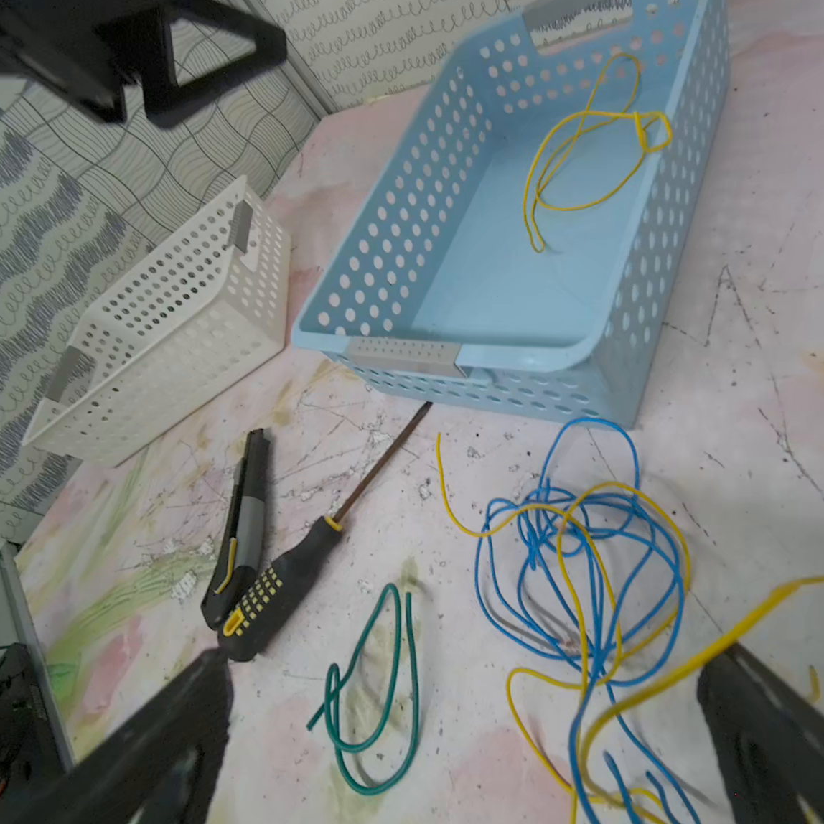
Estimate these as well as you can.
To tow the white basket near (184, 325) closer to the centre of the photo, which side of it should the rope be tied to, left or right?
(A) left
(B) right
(B)
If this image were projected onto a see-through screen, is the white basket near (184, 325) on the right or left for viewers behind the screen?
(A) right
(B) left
(A)
